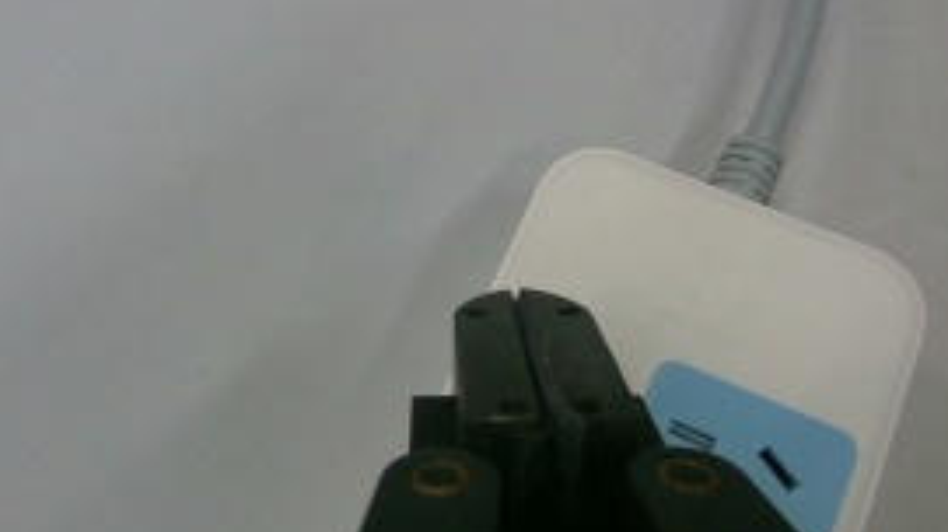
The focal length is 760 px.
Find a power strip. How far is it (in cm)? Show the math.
Pixel: (760, 316)
Endpoints: (549, 173), (890, 435)
Apparent size = √((890 - 549)² + (435 - 173)²) = 430 px
True size ≈ 7.4 cm
Depth = focal length × true size / apparent size = 760 × 7.4 / 430 = 13.1 cm
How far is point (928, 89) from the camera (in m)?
0.175
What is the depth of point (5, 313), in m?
0.172
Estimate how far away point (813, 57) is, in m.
0.179
